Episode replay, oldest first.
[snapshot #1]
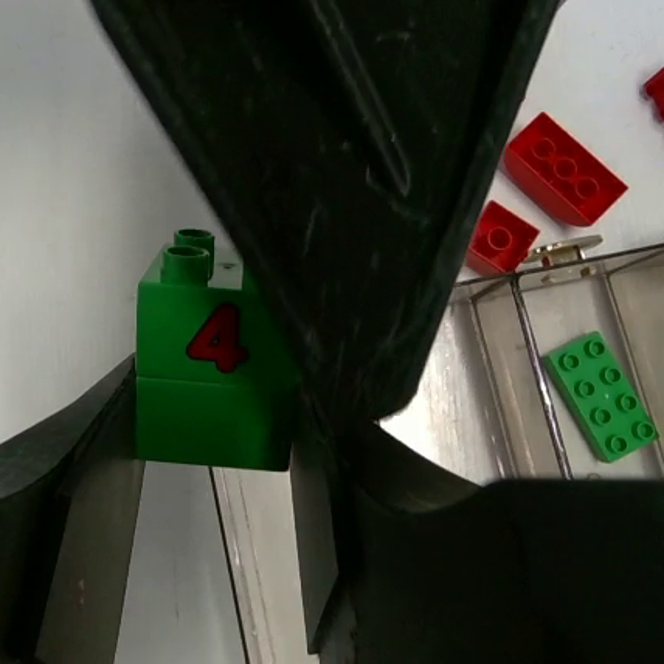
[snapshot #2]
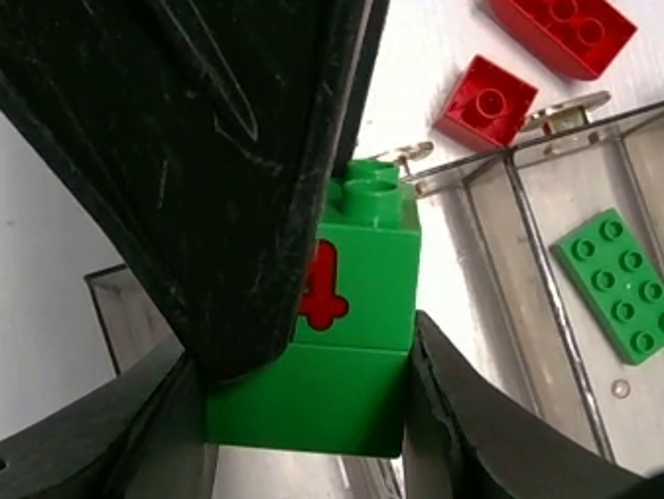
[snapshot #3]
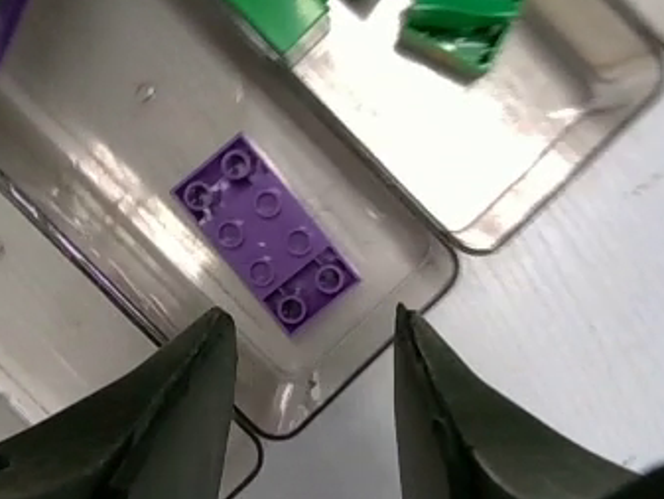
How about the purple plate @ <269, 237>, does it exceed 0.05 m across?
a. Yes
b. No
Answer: b
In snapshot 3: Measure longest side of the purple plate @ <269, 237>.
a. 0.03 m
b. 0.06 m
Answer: b
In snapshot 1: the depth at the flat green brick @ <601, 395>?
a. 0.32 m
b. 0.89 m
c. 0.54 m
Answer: a
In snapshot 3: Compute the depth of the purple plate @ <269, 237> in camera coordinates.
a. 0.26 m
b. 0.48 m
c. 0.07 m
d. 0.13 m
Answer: a
